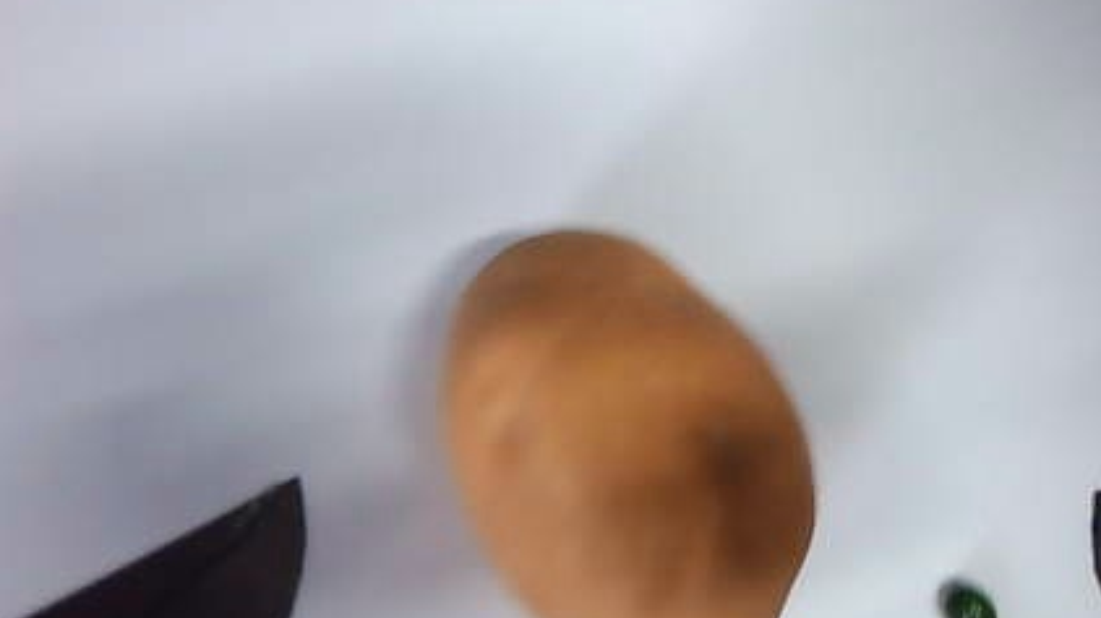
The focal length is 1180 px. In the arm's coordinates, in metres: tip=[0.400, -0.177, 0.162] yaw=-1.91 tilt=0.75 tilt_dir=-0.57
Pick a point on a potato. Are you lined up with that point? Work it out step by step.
Potato: at (630, 462)
Going straight down, the gripper lands at: (618, 591)
Gap right in the picture ~ 0.000 m
Gap up in the picture ~ 0.021 m
Picture right, in the arm's axes = (cos(yaw), sin(yaw)) = (cos(-1.91), sin(-1.91)) = (-0.333, -0.943)
Picture up, in the arm's axes = (-sin(yaw), cos(yaw)) = (0.943, -0.333)
Move = gap right * picture right + gap up * picture up = 0.000 * (-0.333, -0.943) + 0.021 * (0.943, -0.333) = (0.020, -0.007) m
New position = tip + move = (0.400, -0.177) + (0.020, -0.007) = (0.420, -0.184) m
Distance to move = sqrt(0.020**2 + (-0.007)**2) = 0.021 m
Lined up (within 0.02 m)? 0.021 >= 0.02, so no
